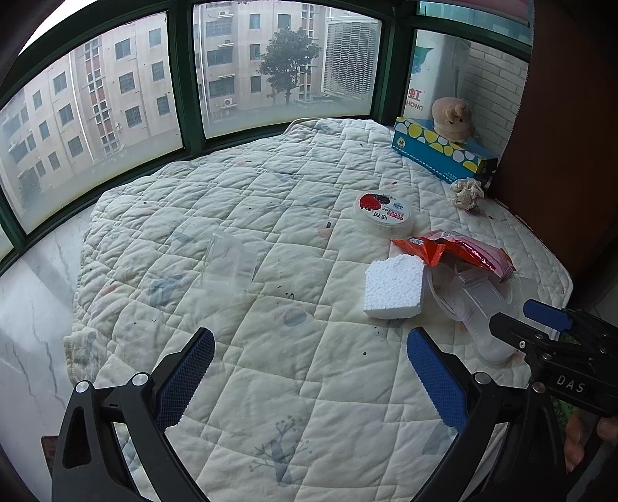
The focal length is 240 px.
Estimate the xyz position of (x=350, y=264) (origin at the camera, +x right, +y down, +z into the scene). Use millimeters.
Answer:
(49, 3, 275)

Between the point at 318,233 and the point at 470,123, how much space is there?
0.377 m

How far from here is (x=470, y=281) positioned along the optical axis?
0.192m

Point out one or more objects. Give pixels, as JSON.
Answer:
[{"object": "clear plastic cup", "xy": [230, 265]}]

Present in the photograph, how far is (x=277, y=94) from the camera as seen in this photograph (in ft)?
1.705

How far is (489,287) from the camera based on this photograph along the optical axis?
18.8 centimetres

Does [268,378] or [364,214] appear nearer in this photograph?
[268,378]

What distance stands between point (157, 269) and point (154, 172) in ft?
1.060

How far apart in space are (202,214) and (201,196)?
0.171 feet

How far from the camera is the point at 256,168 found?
428mm

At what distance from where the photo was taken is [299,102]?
0.565 meters

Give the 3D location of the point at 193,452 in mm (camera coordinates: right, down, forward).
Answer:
(-97, 161, 135)

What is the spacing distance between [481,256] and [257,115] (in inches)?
23.66

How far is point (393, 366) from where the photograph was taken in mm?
195

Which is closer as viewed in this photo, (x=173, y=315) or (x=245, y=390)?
(x=245, y=390)

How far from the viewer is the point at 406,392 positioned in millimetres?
178

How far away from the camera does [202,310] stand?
0.228 metres

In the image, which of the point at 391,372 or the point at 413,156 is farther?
the point at 413,156
